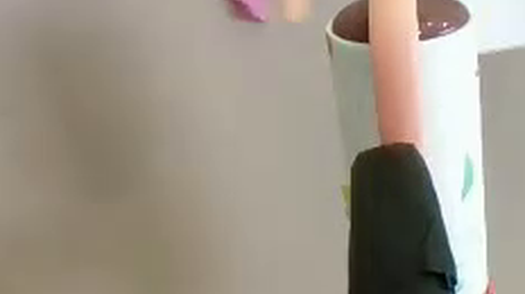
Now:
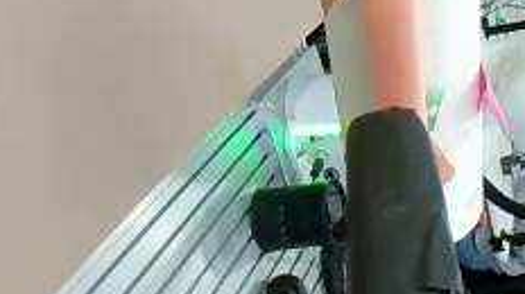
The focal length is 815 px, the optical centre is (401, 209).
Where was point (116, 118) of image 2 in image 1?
out of view
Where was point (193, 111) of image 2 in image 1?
out of view
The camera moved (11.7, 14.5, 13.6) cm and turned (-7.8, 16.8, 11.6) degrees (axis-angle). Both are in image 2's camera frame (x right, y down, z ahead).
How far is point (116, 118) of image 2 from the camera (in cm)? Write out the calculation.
In image 1: out of view, so can't triangulate
Estimated depth ≈ 49.5 cm
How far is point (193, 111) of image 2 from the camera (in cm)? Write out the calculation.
In image 1: out of view, so can't triangulate
Estimated depth ≈ 59.1 cm
